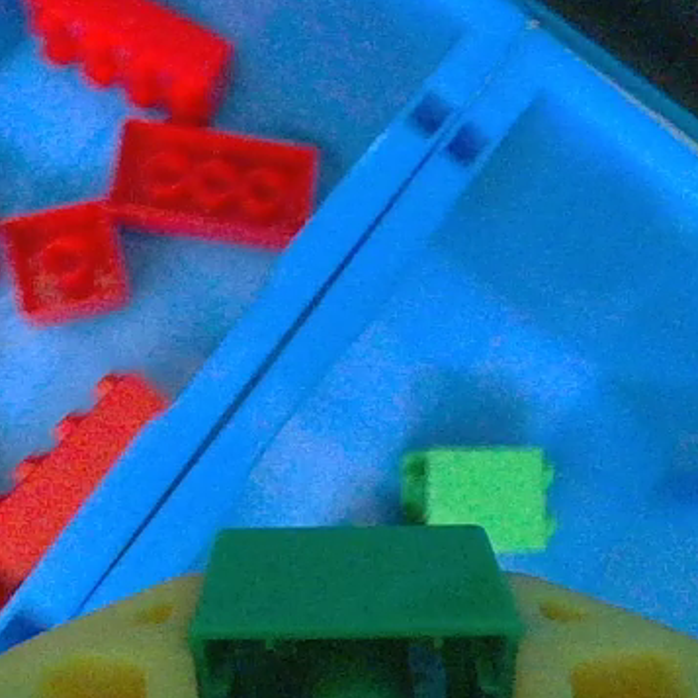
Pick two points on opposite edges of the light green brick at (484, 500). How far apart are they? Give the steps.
Real span ≈ 4.8 cm
Endpoints: (401, 500), (550, 500)
Apparent span = 550 − 401 = 149 px
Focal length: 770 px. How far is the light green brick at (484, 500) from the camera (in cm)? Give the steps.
Distance = focal length × real span ÷ apparent span = 770 × 4.8 ÷ 149 = 24.8 cm
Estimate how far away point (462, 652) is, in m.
0.07
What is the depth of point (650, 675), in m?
0.07
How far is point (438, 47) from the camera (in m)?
0.19
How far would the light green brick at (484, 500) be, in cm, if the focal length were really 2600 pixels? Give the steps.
Distance = focal length × real span ÷ apparent span = 2600 × 4.8 ÷ 149 = 83.8 cm
